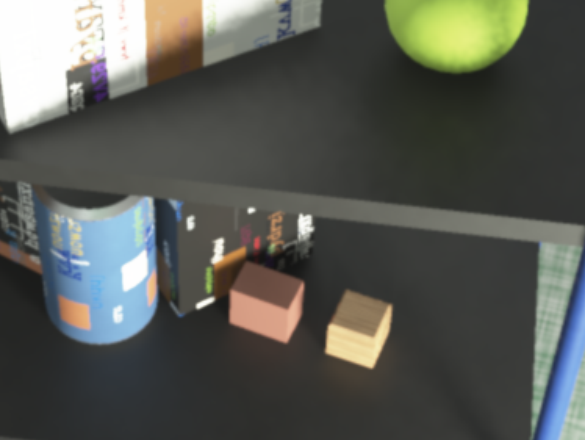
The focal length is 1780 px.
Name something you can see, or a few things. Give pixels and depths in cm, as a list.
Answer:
- block [358, 328]: 102.5 cm

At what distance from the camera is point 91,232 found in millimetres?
962

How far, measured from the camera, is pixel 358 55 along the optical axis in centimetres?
86.8

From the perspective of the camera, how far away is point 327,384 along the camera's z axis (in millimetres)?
1034

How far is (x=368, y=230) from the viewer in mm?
1108

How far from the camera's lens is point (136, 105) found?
841 mm

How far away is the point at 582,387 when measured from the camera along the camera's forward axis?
1348 millimetres
